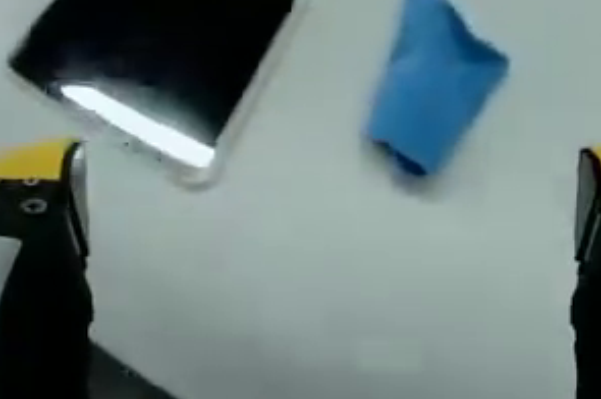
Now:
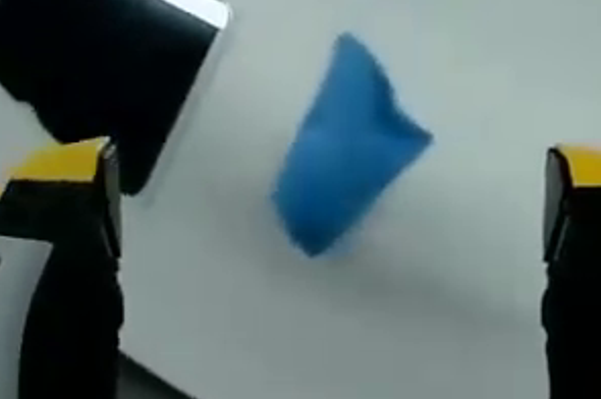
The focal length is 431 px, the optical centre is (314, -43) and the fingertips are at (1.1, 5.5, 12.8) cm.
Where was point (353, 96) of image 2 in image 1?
[432, 30]
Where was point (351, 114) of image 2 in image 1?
[433, 44]
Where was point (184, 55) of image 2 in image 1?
[257, 29]
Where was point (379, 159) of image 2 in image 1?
[467, 82]
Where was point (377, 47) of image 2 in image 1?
out of view
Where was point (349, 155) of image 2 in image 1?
[438, 78]
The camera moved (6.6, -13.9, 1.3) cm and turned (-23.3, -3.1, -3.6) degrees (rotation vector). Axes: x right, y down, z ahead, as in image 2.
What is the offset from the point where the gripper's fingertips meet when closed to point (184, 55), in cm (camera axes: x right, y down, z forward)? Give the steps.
Match in image 1: (257, 29)
Lens distortion: small
Corrected for the turn = (257, 29) rotated by (23.3, 3.1, 3.6) degrees = (281, -152)
Parallax in y = -152 - 55 = -207 px
Pixels from centre = -152 - (-43) = -109 px
Depth = (focal length * move down - pixels from centre * move ahead) / parallax = (431 * (-13.9) - (-109) * 1.3) / (-207) = (-5990.9 - (-141.7)) / (-207) = -5849.2 / (-207) = 28.3 cm
Right of the camera: about -9.0 cm
Down from the camera: about 6.8 cm
From the fingertips = (right, down, depth) - fingertips = (-9.0, 6.8, 28.3) - (1.1, 5.5, 12.8) = (-10.1, 1.3, 15.5) cm
Between the fingers? no
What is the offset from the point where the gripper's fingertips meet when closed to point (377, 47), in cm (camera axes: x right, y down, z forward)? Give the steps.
Match in image 1: out of view, so can't triangulate
Estimated depth: about 27.1 cm
Right of the camera: about 4.1 cm
Down from the camera: about 5.8 cm
From the fingertips = (right, down, depth) - fingertips = (4.1, 5.8, 27.1) - (1.1, 5.5, 12.8) = (3.0, 0.3, 14.3) cm
Between the fingers? no
